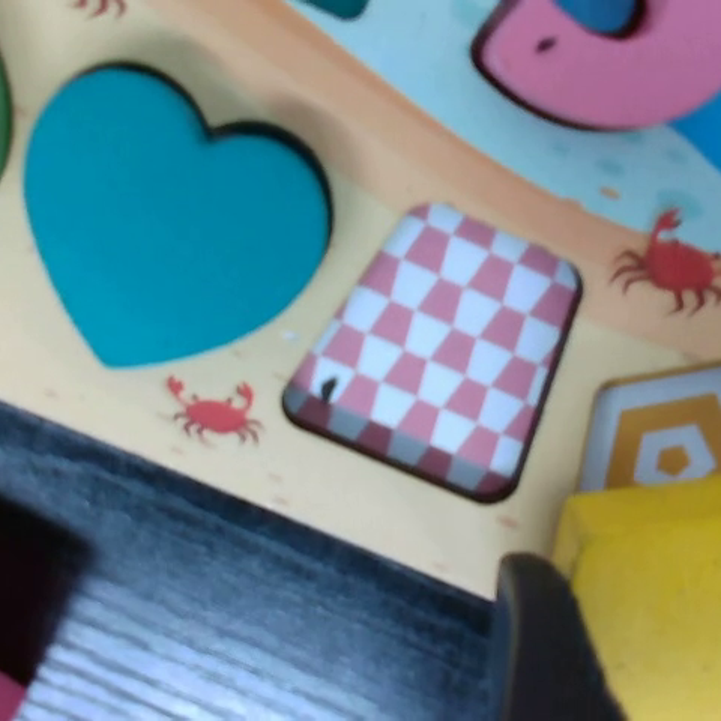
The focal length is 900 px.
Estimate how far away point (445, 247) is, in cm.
10.9
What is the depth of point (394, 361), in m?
0.114
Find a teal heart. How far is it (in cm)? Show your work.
Location: (161, 211)
Endpoints: (117, 65), (235, 339)
Span in pixels = √((235 - 117)² + (339 - 65)²) = 298 px
Real span ≈ 3.3 cm
Depth = focal length × real span / span in pixels = 900 × 3.3 / 298 = 10.0 cm
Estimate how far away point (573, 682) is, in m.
0.081
